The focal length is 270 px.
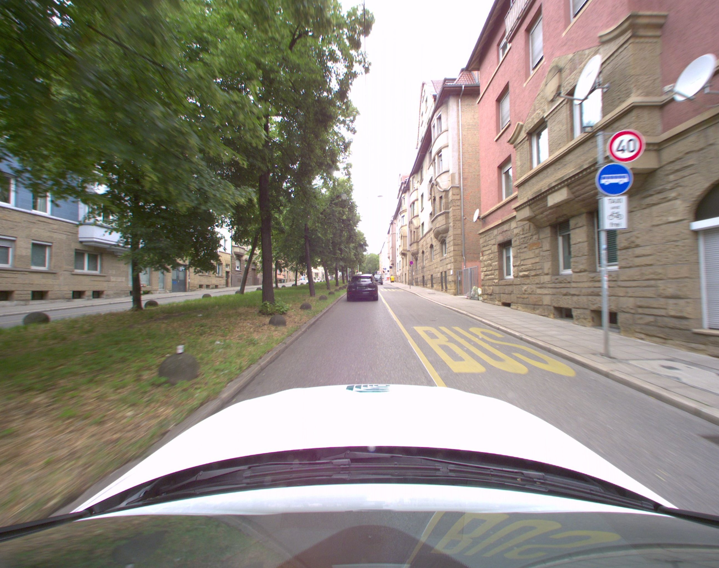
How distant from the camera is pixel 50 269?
15730mm

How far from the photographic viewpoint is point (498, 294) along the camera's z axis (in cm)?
1310

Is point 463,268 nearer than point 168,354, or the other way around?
point 168,354

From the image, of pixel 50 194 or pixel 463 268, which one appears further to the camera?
pixel 463 268

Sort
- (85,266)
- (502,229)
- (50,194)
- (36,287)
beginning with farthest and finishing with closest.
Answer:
1. (85,266)
2. (36,287)
3. (502,229)
4. (50,194)

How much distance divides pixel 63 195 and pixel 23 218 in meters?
16.8

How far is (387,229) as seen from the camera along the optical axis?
70.2 meters

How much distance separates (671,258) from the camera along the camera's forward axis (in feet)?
18.5

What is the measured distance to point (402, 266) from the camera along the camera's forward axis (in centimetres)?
4999

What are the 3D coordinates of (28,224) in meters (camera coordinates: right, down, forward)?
(-18.40, -3.11, 14.73)

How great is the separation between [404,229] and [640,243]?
38.1 meters

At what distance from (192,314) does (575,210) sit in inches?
482

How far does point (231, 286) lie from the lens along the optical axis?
3679 cm

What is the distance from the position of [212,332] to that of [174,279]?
80.9 feet

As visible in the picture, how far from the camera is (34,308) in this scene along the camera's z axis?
1449cm

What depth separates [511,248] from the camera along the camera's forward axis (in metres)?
12.3

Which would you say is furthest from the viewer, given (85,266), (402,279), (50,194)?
(402,279)

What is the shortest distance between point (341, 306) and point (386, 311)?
3093mm

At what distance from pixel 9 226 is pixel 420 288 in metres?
28.0

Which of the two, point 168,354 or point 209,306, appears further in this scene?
point 209,306

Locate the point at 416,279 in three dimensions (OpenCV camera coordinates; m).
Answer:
(6.67, -0.43, 34.50)

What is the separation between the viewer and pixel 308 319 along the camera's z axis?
9.26 metres

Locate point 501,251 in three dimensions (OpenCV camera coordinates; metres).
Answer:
(6.62, -1.47, 12.96)
